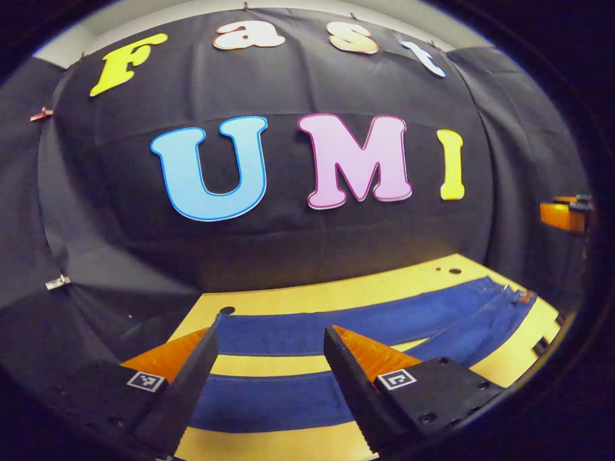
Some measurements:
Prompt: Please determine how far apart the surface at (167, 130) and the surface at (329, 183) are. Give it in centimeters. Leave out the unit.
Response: 54.5

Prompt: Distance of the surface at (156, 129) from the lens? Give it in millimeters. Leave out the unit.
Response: 485

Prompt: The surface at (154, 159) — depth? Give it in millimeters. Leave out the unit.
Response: 520

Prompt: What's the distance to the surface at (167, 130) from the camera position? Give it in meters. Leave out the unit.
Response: 0.496

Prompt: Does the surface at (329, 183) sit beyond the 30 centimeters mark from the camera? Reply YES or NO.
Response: YES.

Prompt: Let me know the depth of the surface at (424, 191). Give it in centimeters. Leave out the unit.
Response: 73.4

